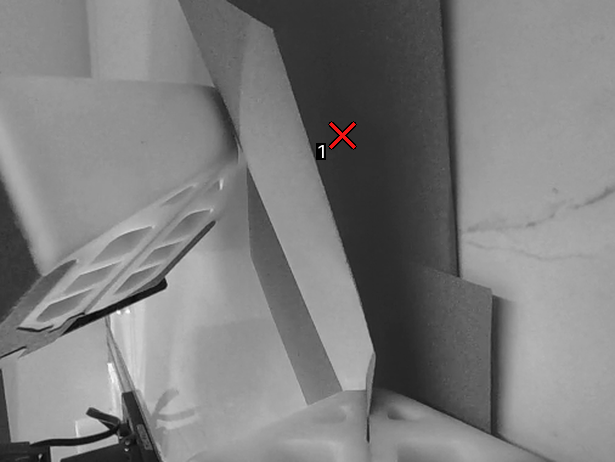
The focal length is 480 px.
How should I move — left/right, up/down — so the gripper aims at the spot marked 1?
Just 5 mm to the left and 50 mm up.

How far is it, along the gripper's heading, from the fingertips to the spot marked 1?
22 mm or so.

